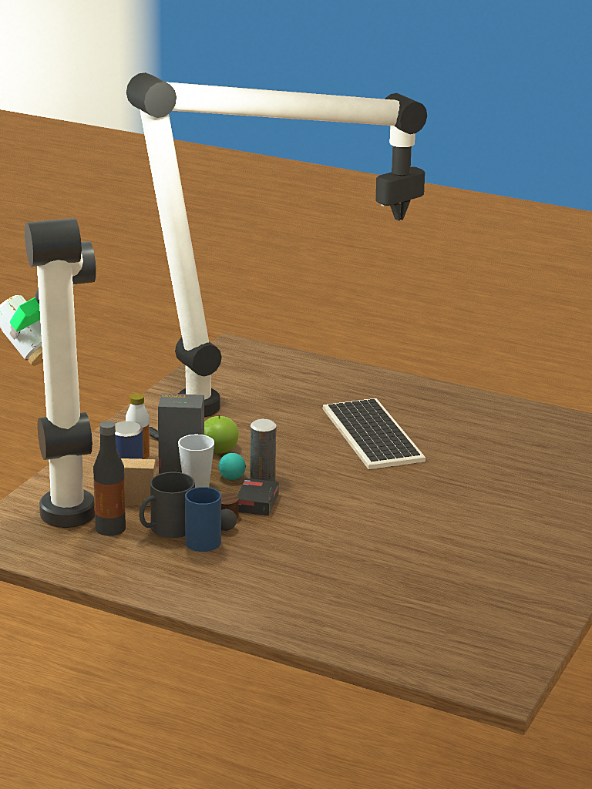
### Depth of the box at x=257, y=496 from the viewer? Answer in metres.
3.58 m.

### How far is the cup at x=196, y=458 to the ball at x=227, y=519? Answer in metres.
0.18 m.

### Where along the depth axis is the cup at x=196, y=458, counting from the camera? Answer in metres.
3.60 m.

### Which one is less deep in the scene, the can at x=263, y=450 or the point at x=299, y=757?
The can at x=263, y=450.

